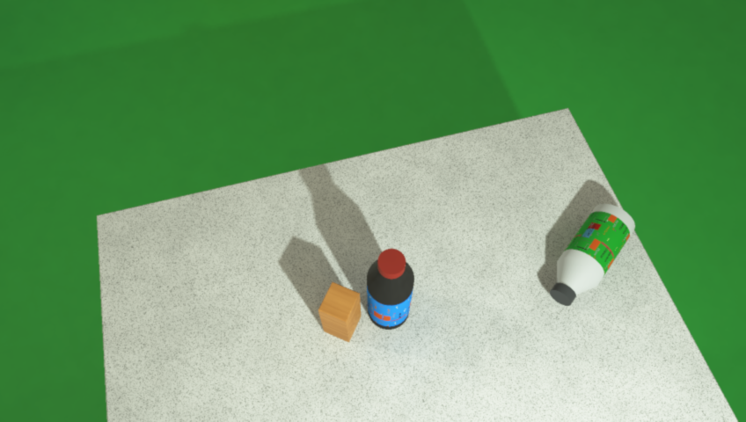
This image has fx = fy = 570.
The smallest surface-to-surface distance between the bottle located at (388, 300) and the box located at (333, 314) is 10 mm.
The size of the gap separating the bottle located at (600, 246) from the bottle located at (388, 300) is 180 mm.
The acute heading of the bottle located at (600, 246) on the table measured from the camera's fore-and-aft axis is 39 deg.
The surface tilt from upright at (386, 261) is 90 deg.
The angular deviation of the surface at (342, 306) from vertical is 90 deg.
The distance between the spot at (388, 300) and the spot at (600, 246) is 293 mm.
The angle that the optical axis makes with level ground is 62 deg.
